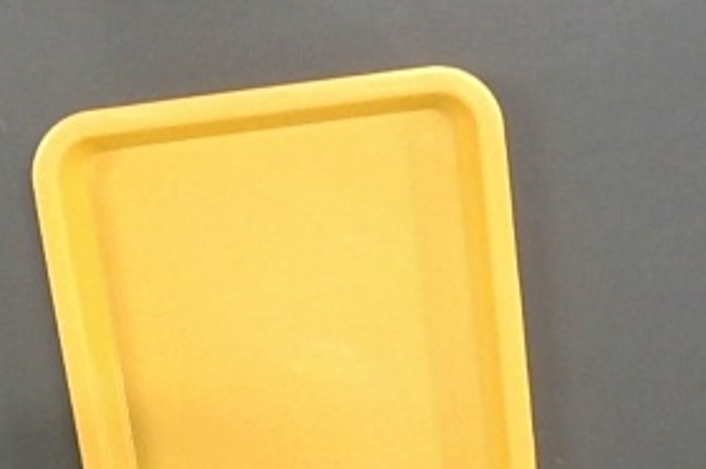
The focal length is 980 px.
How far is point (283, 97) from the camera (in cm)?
54.3
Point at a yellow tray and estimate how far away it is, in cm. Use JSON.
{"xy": [74, 419], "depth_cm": 57.6}
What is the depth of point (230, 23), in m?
0.561
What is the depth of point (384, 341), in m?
0.586
